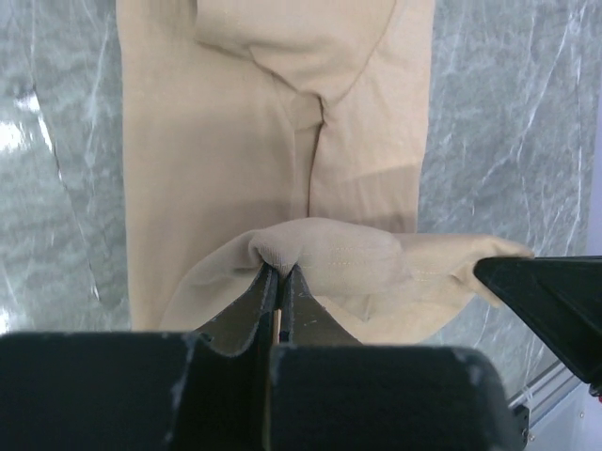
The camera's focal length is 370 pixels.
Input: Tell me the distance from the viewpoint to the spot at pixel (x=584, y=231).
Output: I'd estimate 51.3 cm.
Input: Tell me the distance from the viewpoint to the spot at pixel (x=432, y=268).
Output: I'd estimate 21.7 cm.
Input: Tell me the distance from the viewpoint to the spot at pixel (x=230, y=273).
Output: I'd estimate 17.0 cm.
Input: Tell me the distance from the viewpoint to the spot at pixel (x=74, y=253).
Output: I'd estimate 19.8 cm.
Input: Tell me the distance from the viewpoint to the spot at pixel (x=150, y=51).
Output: I'd estimate 19.9 cm.
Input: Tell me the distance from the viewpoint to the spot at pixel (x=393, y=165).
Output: I'd estimate 30.5 cm.
